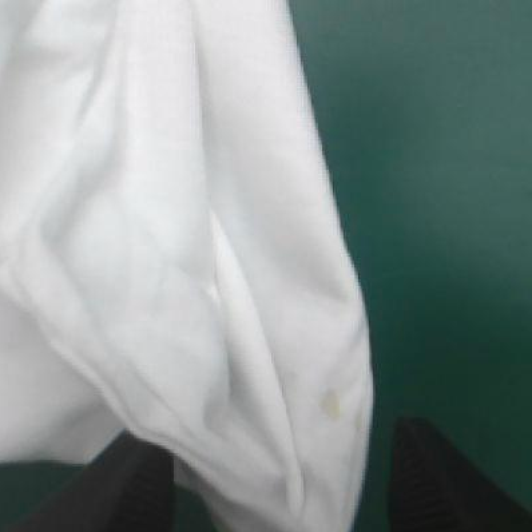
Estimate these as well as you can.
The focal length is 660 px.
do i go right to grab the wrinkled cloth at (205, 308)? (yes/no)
No.
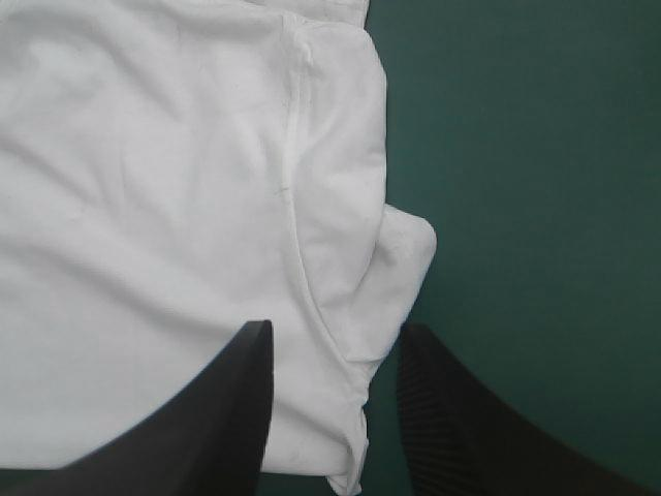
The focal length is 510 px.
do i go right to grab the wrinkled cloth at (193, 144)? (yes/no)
No.
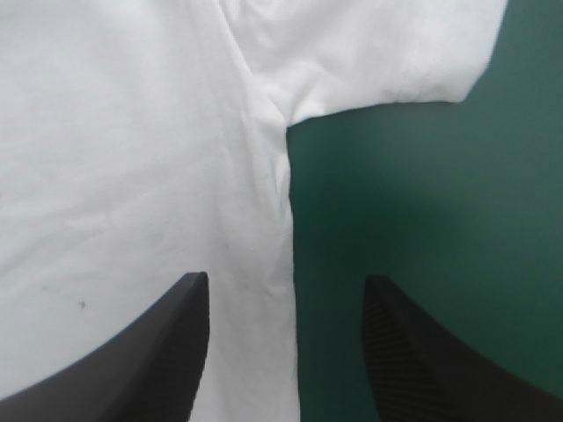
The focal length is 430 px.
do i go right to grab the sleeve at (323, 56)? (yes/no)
Yes.
